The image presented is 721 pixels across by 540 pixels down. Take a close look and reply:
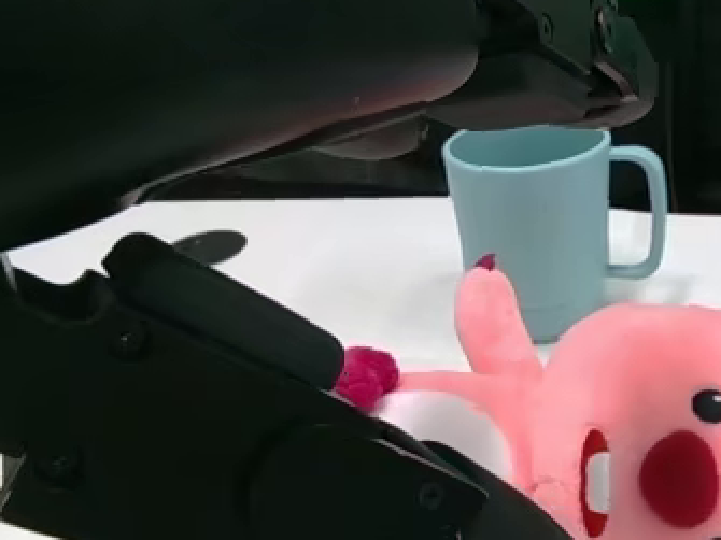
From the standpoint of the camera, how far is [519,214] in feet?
1.301

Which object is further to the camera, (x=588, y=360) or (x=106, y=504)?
(x=588, y=360)

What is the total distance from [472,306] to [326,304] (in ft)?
0.728

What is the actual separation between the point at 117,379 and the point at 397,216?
511mm

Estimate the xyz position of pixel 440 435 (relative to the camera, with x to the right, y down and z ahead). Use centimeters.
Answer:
(2.3, 4.8, 24.3)

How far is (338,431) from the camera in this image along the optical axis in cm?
9.7

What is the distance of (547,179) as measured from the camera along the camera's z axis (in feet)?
1.265

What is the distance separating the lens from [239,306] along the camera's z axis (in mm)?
98

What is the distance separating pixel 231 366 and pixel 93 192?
0.027 metres

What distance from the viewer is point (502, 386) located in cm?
25.4

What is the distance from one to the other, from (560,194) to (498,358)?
0.143 m

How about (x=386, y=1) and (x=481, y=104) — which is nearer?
(x=386, y=1)

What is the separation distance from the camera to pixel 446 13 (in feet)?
0.295

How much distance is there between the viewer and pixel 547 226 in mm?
397

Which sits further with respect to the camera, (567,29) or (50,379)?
(567,29)

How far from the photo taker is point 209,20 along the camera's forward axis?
0.069 metres

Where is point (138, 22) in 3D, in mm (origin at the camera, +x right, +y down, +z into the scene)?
(-16, -18, 65)

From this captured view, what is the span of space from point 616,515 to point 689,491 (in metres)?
0.019

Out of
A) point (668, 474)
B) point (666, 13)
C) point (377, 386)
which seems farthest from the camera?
point (666, 13)

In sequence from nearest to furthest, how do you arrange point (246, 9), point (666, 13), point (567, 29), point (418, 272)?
point (246, 9), point (567, 29), point (418, 272), point (666, 13)

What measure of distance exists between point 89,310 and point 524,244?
33.2 centimetres

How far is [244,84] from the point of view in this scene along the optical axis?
0.072 metres

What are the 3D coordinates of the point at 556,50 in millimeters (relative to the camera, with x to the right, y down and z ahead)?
(29, -32, 123)
